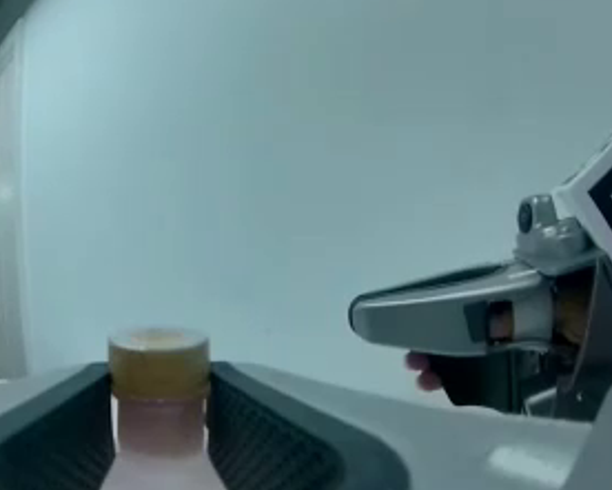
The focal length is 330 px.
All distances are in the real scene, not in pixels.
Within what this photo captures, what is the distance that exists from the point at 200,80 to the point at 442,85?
38.9 cm

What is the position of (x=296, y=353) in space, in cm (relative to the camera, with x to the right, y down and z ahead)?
(-1.0, 16.1, 51.4)

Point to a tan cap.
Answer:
[160, 362]

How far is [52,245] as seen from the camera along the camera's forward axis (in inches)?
29.28

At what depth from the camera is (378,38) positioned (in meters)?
0.441

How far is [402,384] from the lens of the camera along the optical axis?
46.8 cm

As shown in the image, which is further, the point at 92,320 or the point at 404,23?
the point at 92,320

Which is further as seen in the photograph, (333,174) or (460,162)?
(333,174)

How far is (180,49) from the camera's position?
55.0 cm

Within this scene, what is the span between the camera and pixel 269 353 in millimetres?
529

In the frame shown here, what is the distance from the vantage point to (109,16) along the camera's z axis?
613 millimetres

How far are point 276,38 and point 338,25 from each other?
10.1 centimetres

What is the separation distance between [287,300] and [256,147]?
23.9 centimetres

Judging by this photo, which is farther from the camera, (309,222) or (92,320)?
(92,320)

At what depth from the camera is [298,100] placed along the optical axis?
0.488 meters

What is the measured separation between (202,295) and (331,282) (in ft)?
0.733

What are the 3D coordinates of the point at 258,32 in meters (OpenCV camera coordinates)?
(-0.055, -0.348, 0.495)

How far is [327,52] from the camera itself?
465mm
